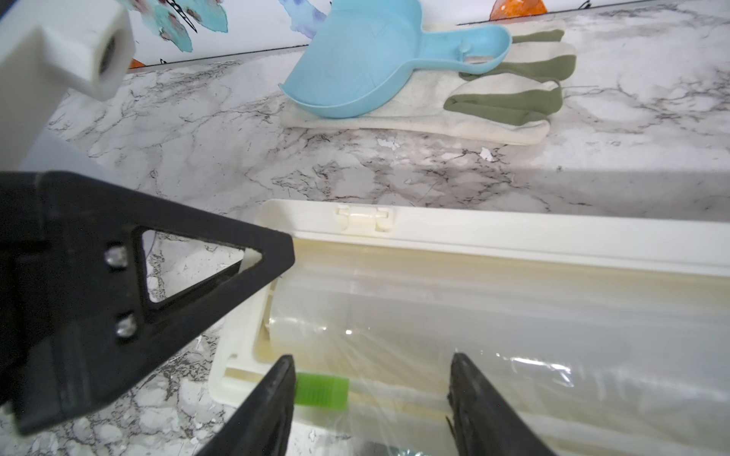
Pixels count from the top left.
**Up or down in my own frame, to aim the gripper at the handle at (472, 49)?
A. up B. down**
A

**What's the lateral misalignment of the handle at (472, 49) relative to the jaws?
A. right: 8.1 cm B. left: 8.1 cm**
A

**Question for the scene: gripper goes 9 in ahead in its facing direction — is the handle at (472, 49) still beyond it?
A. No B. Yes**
A

